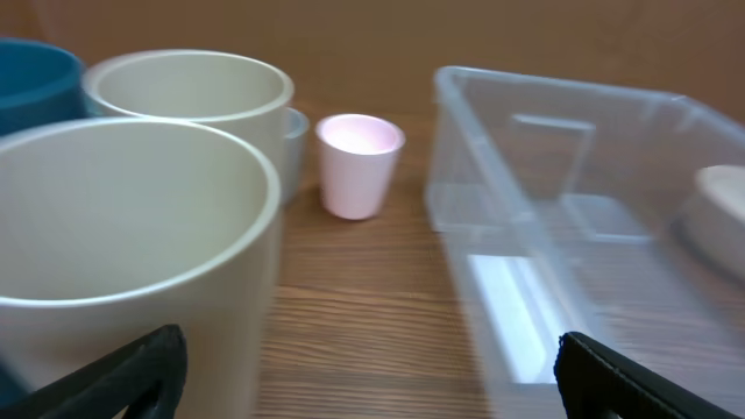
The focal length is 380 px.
1. Answer true or false: in the wrist camera view, the gripper is to the left of the dark blue cup.
false
2. If you read the photo like a line of Hebrew text, does the dark blue cup come before or after the middle?
after
